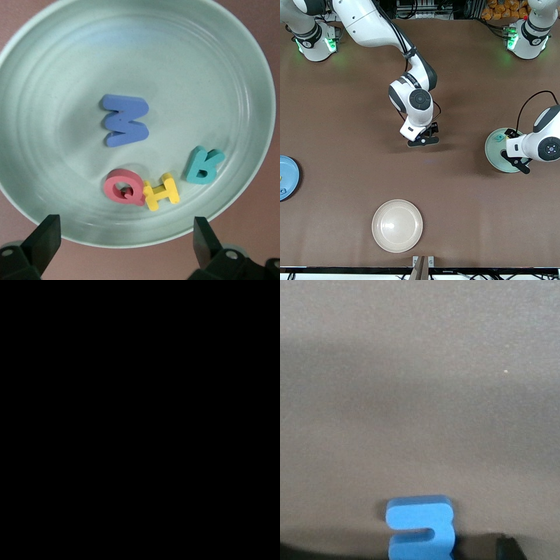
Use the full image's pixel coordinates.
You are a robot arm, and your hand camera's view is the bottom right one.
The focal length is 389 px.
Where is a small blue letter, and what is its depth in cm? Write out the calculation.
Pixel: (423, 535)
Edges: (388, 549), (455, 545)
Apparent span = √((455 - 388)² + (549 - 545)²) = 67 px
Real span ≈ 2.4 cm
Distance = focal length × real span / apparent span = 389 × 2.4 / 67 = 13.9 cm
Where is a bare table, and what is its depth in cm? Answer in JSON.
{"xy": [406, 312], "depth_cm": 13.6}
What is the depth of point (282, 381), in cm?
13.9
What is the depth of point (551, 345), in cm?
13.8
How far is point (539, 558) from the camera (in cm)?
15.0
